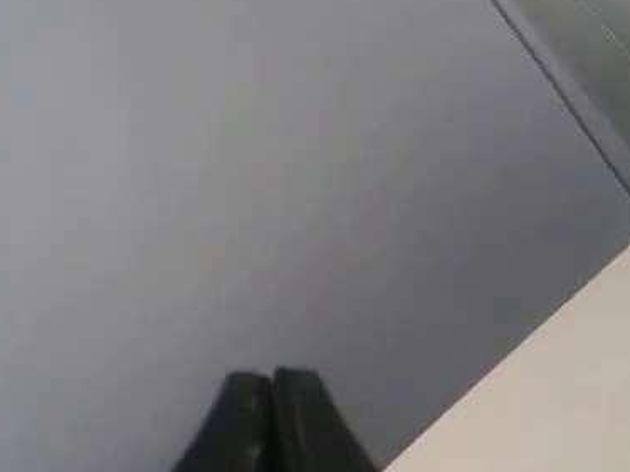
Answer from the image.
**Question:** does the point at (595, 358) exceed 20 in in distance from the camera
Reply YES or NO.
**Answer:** YES

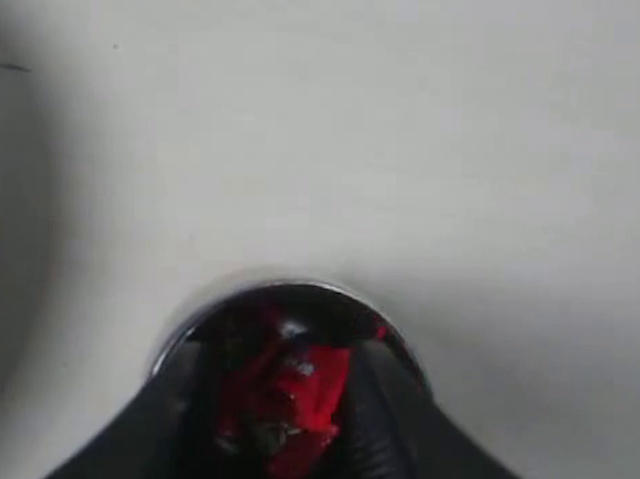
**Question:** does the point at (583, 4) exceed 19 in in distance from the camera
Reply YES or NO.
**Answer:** NO

